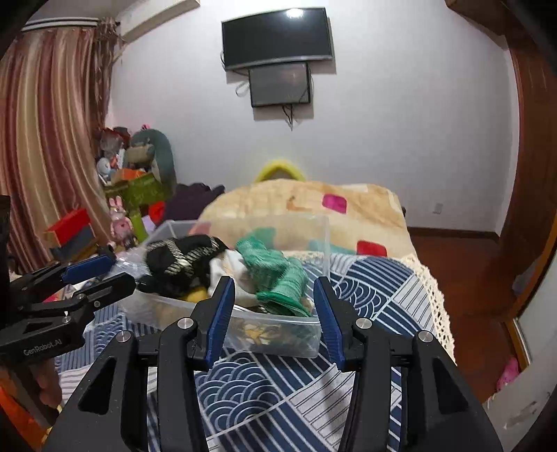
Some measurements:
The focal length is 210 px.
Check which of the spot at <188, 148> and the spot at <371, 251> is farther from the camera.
the spot at <188, 148>
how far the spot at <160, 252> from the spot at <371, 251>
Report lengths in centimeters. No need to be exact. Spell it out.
forty-six centimetres
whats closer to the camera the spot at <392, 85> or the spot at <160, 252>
the spot at <160, 252>
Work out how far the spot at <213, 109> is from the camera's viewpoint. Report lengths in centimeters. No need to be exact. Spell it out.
one hundred thirty-six centimetres
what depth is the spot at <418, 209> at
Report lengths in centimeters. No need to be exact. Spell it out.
one hundred thirty-nine centimetres
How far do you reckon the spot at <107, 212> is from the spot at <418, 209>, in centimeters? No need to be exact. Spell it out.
two hundred fifty centimetres
